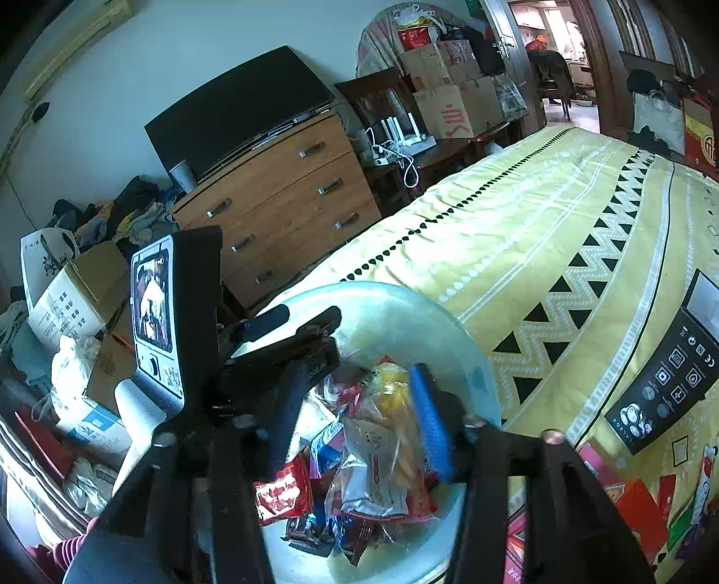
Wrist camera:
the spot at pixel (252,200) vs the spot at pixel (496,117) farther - The spot at pixel (496,117)
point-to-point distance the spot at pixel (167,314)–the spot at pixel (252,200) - 100 cm
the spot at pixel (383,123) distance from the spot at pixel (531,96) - 168 cm
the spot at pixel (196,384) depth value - 10 cm
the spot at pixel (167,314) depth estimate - 9 cm
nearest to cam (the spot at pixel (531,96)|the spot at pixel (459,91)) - The spot at pixel (459,91)
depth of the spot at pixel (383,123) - 125 cm
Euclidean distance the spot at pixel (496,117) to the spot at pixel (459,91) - 36 cm
